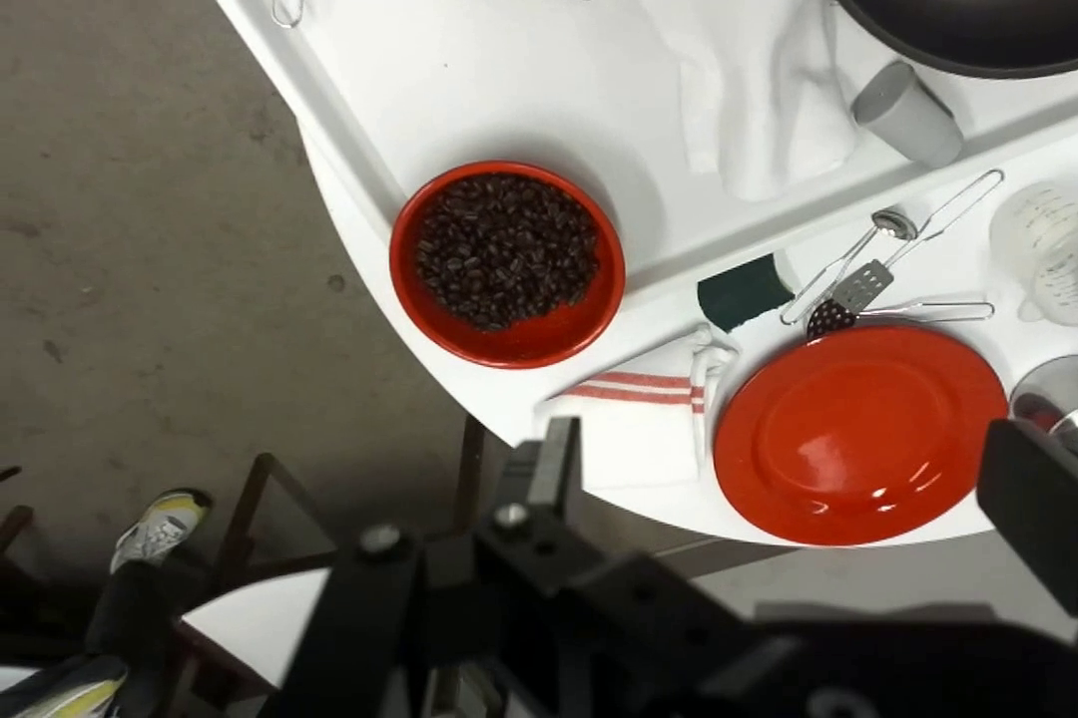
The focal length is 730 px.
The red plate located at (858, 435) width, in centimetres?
It measures about 25.2cm.
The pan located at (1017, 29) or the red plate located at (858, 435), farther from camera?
I'd go with the red plate.
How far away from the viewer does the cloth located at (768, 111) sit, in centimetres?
Approximately 47.5cm.
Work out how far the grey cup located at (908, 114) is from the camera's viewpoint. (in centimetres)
I'd say 46.7cm.
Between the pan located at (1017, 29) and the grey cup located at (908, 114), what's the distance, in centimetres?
I get 8.2cm.
